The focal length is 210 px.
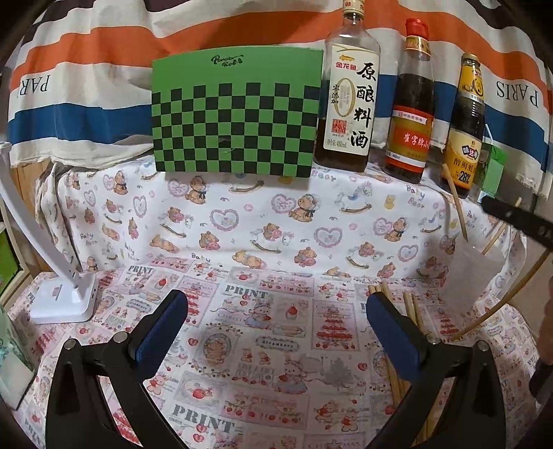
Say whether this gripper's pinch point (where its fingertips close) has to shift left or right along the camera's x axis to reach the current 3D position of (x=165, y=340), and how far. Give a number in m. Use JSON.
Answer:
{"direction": "left", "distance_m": 0.049}

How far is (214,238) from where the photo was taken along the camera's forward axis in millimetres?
276

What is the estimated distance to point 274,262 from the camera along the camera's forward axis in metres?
0.296

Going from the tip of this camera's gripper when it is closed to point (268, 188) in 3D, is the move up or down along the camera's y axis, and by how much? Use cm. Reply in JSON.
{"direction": "up", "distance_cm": 8.2}

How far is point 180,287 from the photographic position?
0.253 metres

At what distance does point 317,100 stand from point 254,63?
68mm

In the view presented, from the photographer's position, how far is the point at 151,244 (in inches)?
11.22

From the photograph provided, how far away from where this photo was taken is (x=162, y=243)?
0.947ft

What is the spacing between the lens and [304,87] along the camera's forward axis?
0.159 m

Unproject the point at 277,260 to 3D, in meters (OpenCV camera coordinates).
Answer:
(0.003, 0.041, 0.293)

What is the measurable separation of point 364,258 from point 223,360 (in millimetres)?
225

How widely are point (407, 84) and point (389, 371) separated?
345 mm

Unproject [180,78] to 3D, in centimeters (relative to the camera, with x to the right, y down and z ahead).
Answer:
(-9.4, -15.1, 15.4)

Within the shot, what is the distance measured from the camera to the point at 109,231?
0.953ft

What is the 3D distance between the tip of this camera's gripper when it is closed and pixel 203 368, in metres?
0.122

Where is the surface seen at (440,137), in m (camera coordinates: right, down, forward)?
(0.258, -0.145, 0.232)

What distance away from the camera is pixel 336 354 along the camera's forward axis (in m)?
0.187

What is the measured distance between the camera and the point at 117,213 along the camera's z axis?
27.2 centimetres

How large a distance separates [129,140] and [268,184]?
243 mm

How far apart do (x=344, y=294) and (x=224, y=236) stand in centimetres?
17.8

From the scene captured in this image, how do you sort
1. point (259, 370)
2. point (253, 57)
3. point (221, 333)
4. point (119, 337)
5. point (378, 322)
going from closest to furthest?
point (119, 337), point (378, 322), point (253, 57), point (259, 370), point (221, 333)

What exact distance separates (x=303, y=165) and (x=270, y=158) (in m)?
0.033

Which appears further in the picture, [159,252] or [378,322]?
[159,252]

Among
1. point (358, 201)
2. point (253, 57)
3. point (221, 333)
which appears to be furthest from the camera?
point (358, 201)

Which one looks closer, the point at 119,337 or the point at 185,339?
the point at 119,337

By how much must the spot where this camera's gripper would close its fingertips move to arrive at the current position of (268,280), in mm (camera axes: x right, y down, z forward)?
(-10, 32, 152)

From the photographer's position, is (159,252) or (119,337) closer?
(119,337)
